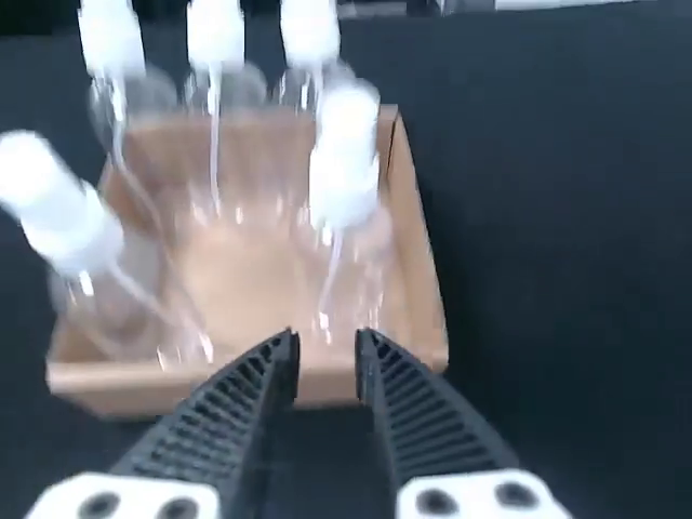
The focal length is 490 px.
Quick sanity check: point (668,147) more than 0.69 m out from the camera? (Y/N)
N.

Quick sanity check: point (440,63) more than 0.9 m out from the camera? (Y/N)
N.

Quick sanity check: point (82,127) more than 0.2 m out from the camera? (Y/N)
Y.

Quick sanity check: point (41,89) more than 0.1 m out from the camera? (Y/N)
Y.

